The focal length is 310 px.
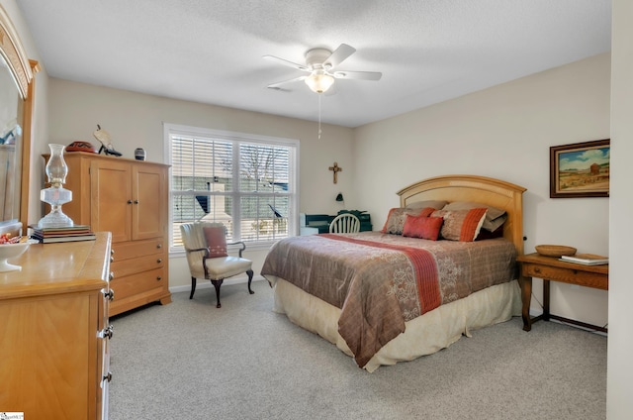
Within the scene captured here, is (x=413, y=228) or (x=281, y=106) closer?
(x=413, y=228)

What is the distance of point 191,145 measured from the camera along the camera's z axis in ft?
13.7

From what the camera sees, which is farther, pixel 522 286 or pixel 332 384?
pixel 522 286

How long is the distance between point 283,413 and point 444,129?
12.2ft

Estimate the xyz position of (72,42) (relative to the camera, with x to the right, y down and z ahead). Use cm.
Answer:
(-203, -140, 255)

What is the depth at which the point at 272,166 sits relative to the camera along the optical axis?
4.84 meters

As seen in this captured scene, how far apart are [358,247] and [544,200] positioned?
203cm

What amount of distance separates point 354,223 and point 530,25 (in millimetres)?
3372

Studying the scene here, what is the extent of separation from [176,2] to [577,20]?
2.83 meters

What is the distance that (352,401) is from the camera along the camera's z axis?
185cm

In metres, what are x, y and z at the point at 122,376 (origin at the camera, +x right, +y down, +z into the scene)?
(-1.33, 1.14, 2.09)

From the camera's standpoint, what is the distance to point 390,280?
223 cm

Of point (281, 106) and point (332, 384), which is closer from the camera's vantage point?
point (332, 384)

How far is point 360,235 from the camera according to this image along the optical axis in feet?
12.1

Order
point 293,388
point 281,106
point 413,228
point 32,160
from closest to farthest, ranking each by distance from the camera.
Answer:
point 293,388
point 32,160
point 413,228
point 281,106

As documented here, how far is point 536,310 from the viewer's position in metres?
3.22

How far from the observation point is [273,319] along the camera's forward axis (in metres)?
3.12

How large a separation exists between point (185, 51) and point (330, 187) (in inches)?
125

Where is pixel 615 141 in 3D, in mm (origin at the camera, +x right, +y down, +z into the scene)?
(991, -228, 1011)

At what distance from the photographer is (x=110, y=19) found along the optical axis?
7.34ft

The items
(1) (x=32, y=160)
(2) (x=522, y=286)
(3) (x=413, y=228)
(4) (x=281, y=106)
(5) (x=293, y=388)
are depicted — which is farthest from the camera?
(4) (x=281, y=106)

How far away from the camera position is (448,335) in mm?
2572

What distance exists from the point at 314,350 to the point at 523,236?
2.53 meters
